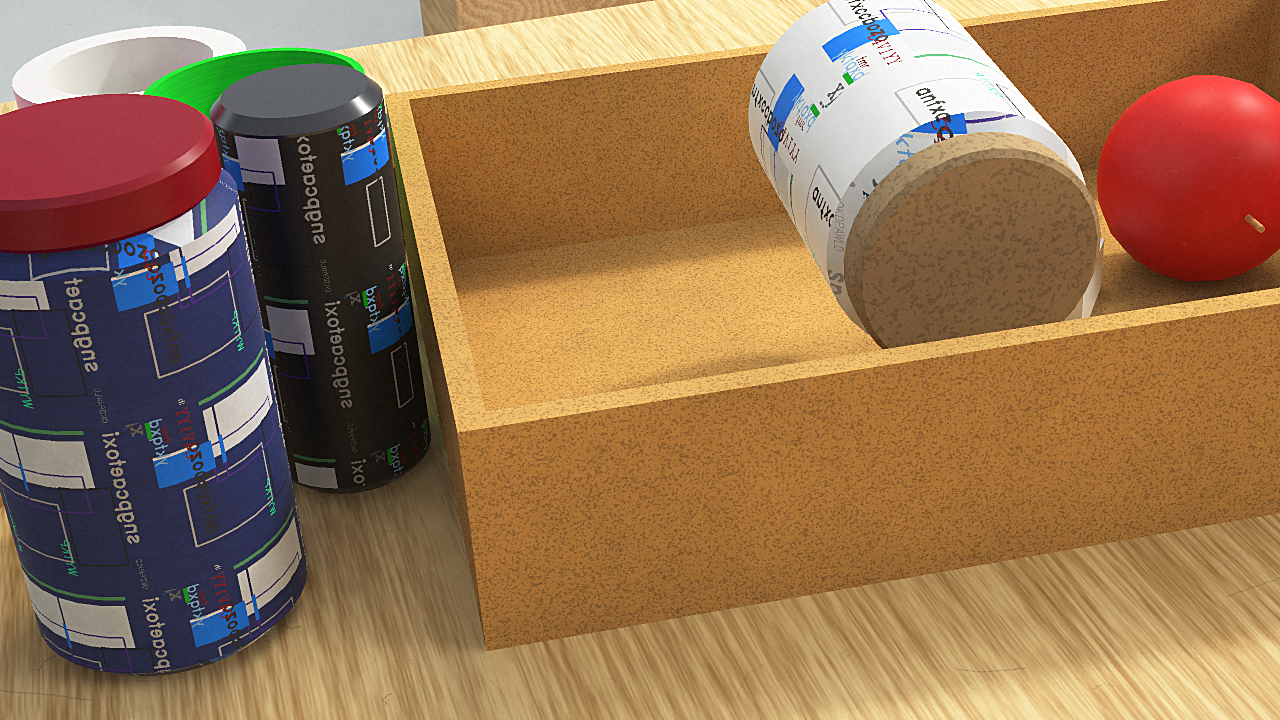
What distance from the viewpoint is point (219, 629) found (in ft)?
1.712

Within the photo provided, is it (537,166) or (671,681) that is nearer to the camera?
(671,681)

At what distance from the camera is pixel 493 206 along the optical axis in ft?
2.421

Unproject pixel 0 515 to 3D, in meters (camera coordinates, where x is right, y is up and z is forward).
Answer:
(-0.213, -0.052, 0.608)

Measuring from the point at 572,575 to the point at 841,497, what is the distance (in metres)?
0.081

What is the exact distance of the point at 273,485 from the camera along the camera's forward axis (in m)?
0.526

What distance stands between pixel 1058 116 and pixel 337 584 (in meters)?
0.381

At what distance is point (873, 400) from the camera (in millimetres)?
514

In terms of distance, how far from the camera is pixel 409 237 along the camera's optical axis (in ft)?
2.206

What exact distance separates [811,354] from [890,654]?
0.552 feet

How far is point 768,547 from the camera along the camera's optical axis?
532 millimetres

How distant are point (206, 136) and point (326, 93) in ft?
0.252

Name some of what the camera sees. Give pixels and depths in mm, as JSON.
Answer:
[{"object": "jar", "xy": [920, 175], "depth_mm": 529}]

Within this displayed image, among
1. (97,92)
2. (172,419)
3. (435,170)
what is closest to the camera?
(172,419)

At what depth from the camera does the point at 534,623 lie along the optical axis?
52.8 cm

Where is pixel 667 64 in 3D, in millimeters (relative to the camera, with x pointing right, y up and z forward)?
(11, 117, 725)

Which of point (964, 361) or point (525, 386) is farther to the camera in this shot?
point (525, 386)

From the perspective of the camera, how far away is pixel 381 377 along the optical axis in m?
0.587
